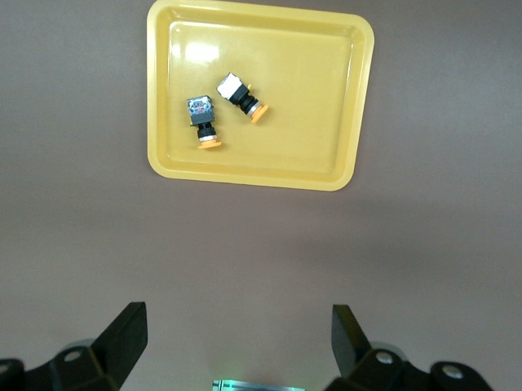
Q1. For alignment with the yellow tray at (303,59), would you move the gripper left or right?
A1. Right

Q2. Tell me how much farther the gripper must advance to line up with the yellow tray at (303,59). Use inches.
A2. 14.1 in

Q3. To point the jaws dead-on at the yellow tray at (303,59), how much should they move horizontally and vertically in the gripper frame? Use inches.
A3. Right: 3.1 in and up: 9.3 in

